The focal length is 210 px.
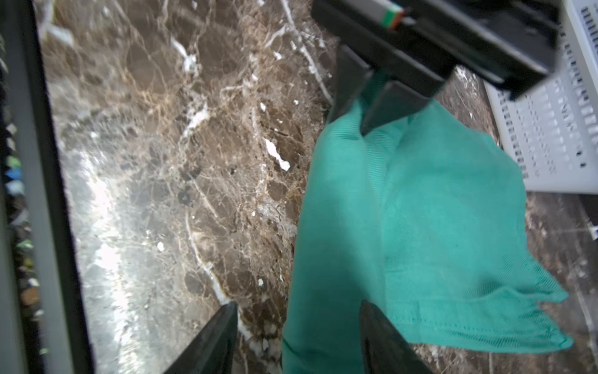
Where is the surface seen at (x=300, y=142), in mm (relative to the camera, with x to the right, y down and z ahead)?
(5, -41, 191)

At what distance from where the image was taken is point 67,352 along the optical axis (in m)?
0.11

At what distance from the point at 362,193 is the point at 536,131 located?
32.5 cm

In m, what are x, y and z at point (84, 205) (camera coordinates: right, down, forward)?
(-0.123, 0.008, 0.122)

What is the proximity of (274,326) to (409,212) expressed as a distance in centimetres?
14.5

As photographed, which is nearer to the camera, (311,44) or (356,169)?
(356,169)

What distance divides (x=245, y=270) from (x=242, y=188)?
56 mm

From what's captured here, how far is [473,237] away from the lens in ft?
0.69

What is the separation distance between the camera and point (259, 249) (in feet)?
0.52

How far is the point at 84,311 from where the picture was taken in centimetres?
11.4

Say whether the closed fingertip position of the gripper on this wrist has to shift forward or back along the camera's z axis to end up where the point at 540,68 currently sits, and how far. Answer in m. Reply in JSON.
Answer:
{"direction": "back", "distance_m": 0.022}

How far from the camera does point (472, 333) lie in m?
0.17

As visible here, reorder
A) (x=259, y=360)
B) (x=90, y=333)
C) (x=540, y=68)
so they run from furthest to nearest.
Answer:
(x=259, y=360)
(x=90, y=333)
(x=540, y=68)

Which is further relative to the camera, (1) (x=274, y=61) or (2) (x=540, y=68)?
(1) (x=274, y=61)

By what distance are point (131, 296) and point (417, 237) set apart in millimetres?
216

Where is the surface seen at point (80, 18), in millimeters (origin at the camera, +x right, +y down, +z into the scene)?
(-141, -106, 137)

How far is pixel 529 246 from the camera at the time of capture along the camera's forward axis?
28.4 centimetres

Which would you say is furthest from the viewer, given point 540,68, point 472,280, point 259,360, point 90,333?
point 472,280

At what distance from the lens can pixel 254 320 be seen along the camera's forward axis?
5.78 inches

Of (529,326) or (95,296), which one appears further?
(529,326)

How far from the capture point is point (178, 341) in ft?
0.42

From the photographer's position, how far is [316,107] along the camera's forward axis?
0.20 metres

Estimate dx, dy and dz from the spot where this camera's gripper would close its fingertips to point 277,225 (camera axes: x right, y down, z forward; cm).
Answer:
(-1.6, -2.5, 7.2)

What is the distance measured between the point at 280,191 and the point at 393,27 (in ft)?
0.40

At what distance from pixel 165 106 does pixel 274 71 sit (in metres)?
0.10

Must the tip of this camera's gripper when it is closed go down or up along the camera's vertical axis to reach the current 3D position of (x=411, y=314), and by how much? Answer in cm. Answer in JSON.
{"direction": "down", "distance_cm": 3.9}

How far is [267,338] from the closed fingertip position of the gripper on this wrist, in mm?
72
